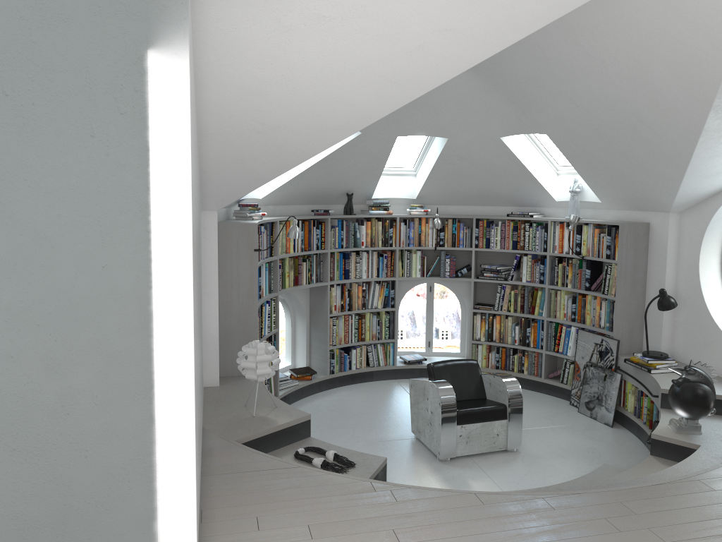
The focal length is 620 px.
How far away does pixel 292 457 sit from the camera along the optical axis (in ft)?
14.1

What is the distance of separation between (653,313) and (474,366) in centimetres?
197

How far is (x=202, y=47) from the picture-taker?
3.08 metres

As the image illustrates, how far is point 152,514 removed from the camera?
2649mm

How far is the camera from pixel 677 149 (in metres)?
4.90

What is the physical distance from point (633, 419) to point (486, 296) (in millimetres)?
2368

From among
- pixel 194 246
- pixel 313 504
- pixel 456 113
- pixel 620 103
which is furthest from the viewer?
pixel 456 113

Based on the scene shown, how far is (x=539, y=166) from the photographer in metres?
7.05

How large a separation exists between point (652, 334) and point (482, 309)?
1968 millimetres

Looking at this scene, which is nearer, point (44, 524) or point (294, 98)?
point (44, 524)

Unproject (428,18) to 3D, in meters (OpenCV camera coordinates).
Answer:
(0.32, -1.12, 3.01)

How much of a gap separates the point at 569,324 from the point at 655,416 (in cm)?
153

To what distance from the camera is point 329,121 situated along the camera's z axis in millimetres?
3879

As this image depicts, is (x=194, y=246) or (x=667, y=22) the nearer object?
(x=194, y=246)

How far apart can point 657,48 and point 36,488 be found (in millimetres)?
4085

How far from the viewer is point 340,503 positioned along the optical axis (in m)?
3.33

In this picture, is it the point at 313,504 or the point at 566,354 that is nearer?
the point at 313,504

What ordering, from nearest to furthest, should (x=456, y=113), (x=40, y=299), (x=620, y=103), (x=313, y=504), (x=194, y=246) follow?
(x=40, y=299), (x=194, y=246), (x=313, y=504), (x=620, y=103), (x=456, y=113)

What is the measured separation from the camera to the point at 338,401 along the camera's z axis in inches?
275

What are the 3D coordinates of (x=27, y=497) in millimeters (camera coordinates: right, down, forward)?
(-1346, 992, 2526)

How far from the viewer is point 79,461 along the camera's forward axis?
2.56m

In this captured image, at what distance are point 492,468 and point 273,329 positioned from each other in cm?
254

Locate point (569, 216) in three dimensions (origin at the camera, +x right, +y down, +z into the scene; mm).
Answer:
(2339, -403, 7015)
